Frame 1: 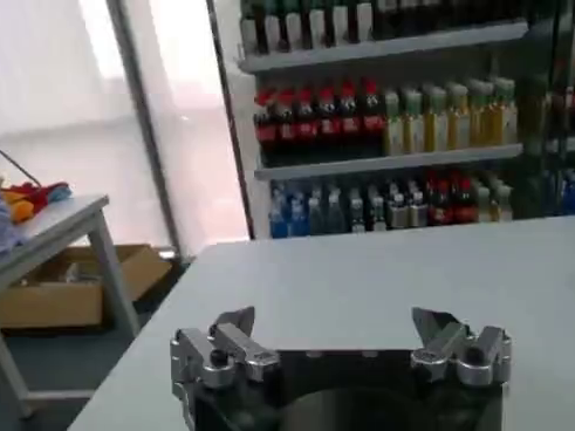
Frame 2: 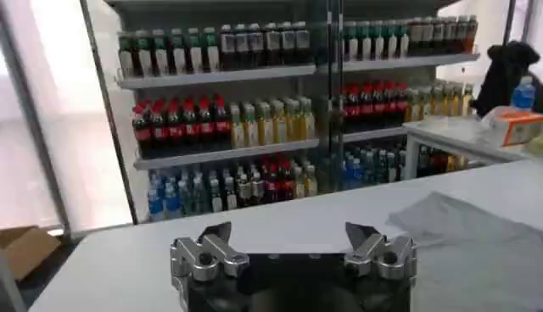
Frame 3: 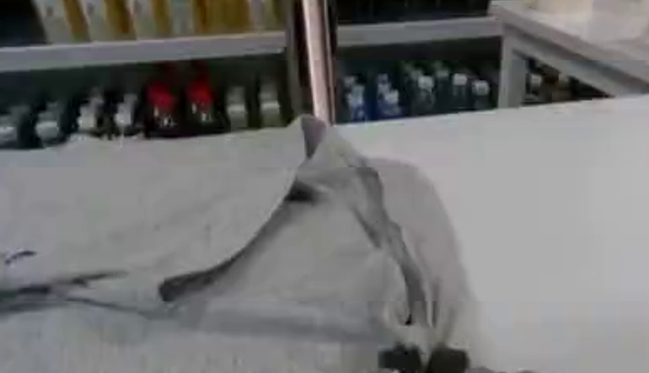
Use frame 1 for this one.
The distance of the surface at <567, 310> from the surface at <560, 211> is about 1.122m.
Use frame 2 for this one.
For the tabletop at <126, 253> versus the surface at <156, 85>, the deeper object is the surface at <156, 85>.
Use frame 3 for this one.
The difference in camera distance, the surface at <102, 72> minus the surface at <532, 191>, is 0.915m.
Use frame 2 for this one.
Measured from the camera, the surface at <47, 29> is 1.550m away.
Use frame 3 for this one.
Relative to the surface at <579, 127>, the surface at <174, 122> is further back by 0.777m.
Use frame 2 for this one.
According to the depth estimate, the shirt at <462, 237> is 0.479m from the camera.
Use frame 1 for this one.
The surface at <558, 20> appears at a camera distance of 0.975m.
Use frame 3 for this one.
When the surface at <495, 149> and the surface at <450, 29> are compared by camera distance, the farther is the surface at <450, 29>.
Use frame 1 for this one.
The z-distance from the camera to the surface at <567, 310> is 0.364m.
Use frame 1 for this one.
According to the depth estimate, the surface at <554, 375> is 0.298m from the camera.
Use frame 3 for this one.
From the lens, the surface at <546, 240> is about 0.290m away.
